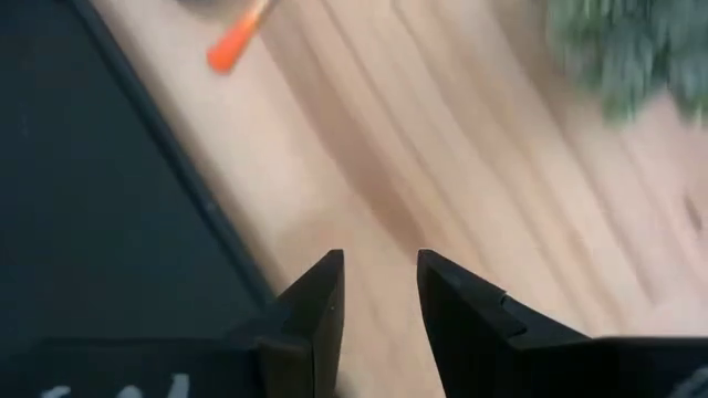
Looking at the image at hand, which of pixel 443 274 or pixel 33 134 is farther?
pixel 33 134

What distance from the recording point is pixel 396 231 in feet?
0.817

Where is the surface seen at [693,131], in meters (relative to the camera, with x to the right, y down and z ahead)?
(0.231, -0.049, 0.241)

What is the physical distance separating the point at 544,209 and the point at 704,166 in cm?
11.0

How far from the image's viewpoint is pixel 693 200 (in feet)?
0.799

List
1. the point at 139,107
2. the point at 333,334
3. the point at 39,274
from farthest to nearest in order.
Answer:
the point at 39,274 → the point at 139,107 → the point at 333,334

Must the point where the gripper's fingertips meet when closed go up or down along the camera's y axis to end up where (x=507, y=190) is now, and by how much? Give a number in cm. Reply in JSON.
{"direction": "up", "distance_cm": 2.7}

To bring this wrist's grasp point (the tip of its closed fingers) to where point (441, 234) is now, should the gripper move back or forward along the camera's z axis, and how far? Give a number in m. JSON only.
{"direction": "forward", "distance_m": 0.139}

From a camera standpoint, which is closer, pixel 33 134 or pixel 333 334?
pixel 333 334

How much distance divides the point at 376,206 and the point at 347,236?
0.029m

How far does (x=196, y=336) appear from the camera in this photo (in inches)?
9.94

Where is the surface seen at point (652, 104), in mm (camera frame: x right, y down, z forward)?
(201, -66, 239)

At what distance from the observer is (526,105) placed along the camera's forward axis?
24.4cm

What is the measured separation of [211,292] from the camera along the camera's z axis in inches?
9.86

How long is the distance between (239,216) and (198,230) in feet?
0.096

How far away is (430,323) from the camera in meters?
0.093

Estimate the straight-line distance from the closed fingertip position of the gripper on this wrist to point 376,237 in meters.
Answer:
0.141

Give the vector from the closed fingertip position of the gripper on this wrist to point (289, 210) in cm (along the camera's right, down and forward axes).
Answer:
(-5.4, -1.4, 14.1)

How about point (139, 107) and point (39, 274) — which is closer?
point (139, 107)

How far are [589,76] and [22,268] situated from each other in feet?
1.367

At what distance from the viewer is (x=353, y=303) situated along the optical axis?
251mm

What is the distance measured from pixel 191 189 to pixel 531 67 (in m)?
0.244

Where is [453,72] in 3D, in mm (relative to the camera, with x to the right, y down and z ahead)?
(69, -89, 244)

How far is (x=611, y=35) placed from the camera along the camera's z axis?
228 millimetres

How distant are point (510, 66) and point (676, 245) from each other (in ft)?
0.551

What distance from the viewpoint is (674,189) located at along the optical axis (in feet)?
0.799

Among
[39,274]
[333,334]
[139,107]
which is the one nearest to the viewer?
[333,334]
